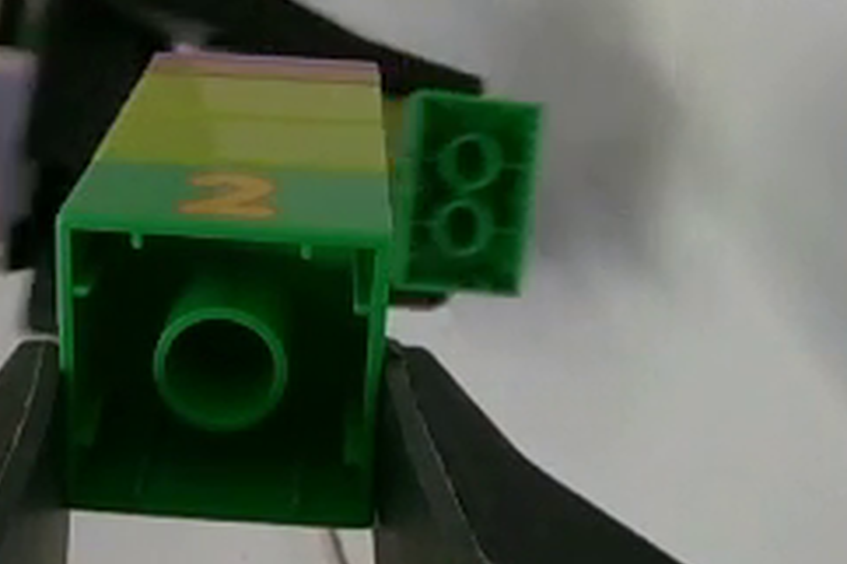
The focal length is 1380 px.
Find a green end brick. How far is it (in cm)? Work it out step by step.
Pixel: (474, 148)
Edges: (455, 287), (474, 95)
Size in the image = √((474 − 455)² + (287 − 95)²) = 193 px
True size ≈ 4.6 cm
Depth = focal length × true size ÷ size in the image = 1380 × 4.6 ÷ 193 = 32.9 cm
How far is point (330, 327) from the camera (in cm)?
14.0
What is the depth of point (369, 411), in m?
0.135
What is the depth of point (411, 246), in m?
0.328
